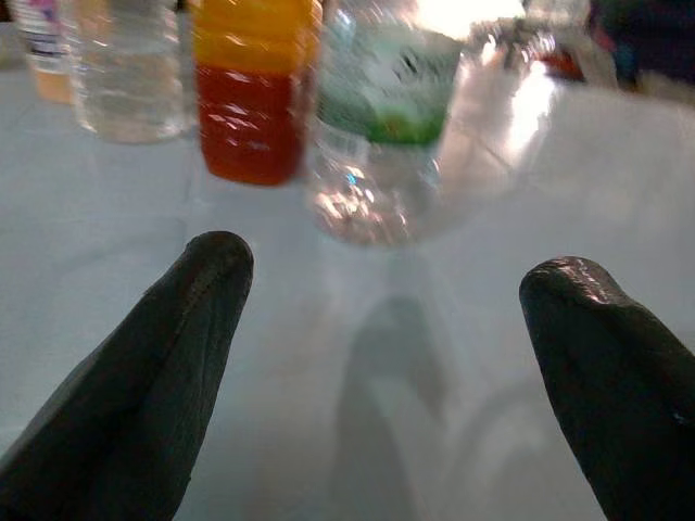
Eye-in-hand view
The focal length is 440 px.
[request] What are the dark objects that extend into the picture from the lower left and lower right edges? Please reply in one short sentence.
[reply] They are the two fingers of a gripper.
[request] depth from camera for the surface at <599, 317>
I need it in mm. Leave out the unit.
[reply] 74
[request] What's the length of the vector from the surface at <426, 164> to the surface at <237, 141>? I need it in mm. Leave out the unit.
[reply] 96
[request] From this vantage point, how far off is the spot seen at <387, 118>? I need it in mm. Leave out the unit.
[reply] 173
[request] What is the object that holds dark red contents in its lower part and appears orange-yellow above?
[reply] A plastic bottle
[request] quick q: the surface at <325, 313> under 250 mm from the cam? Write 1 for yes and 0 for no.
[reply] 1
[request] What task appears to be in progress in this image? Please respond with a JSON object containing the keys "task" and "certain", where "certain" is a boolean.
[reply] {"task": "positioning an open gripper near bottles on a table, possibly to grasp one", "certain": false}
